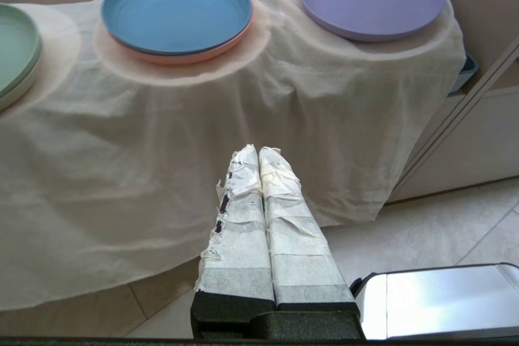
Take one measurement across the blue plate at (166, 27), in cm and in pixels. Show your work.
Actual size ≈ 17.0 cm
Edges: (107, 27), (245, 27)
Apparent size = 245 - 107 = 138 px
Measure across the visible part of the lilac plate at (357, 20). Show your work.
Actual size ≈ 15.0 cm
Edges: (314, 20), (433, 20)
Apparent size = 433 - 314 = 119 px
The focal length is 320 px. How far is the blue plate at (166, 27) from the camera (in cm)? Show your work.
Distance from the camera = focal length * actual size / apparent size = 320 * 17.0 / 138 = 39.4 cm
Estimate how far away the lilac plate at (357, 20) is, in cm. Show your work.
Distance from the camera = focal length * actual size / apparent size = 320 * 15.0 / 119 = 40.3 cm
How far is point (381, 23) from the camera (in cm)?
42.6
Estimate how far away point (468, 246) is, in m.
0.754
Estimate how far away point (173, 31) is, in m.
0.409
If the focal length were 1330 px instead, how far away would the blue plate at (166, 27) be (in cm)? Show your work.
Distance from the camera = focal length * actual size / apparent size = 1330 * 17.0 / 138 = 163.8 cm
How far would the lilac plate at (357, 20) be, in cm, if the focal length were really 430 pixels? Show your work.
Distance from the camera = focal length * actual size / apparent size = 430 * 15.0 / 119 = 54.2 cm
